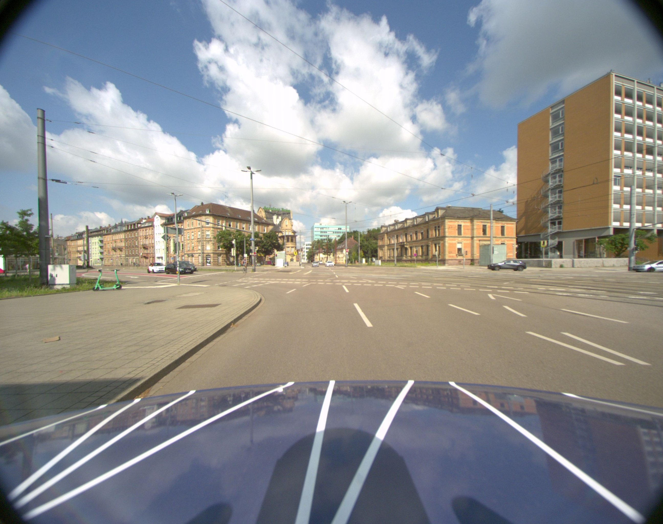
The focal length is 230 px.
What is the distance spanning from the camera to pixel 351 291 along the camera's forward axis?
40.2 feet

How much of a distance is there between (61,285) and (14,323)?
925cm

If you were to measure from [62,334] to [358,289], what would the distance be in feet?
35.3

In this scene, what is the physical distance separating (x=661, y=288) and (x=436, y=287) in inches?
440

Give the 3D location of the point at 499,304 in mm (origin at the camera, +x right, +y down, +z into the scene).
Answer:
(6116, 1457, 8514)

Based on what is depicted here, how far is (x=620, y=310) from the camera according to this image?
7.45m

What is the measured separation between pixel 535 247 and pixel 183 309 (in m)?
96.1

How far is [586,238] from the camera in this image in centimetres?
5549

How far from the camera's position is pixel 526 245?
76103 millimetres

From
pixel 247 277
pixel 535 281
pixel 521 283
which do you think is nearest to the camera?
pixel 521 283

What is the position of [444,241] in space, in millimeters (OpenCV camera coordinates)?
(25102, -5145, 52273)

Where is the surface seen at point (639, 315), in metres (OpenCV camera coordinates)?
(8.90, 1.47, 6.75)

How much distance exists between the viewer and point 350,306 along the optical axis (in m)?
8.45

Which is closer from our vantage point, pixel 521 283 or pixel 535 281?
pixel 521 283

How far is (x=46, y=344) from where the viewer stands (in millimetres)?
4990

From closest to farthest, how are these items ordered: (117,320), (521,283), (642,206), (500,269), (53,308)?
(117,320)
(53,308)
(521,283)
(500,269)
(642,206)

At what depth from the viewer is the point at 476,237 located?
52638 mm

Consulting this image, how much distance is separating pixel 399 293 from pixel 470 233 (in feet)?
169

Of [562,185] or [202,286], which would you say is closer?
[202,286]

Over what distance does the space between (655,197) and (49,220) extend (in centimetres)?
9355

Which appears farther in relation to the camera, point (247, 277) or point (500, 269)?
point (500, 269)

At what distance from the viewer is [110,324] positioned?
6474 millimetres

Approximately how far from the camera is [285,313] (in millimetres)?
7637
